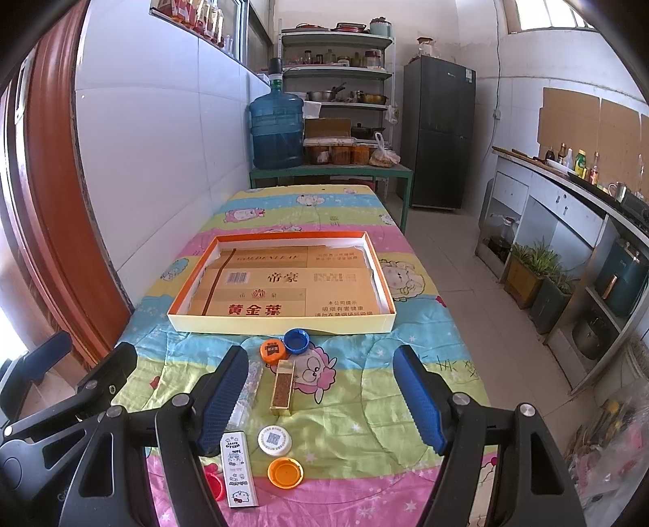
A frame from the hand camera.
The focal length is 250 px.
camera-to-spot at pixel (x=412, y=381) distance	89 millimeters
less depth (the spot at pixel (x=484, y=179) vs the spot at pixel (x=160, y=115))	the spot at pixel (x=160, y=115)
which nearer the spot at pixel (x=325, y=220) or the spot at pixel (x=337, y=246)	the spot at pixel (x=337, y=246)
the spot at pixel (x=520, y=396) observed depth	663 millimeters
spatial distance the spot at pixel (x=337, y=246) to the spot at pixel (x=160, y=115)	479 millimeters
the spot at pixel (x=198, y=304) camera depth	347 millimeters
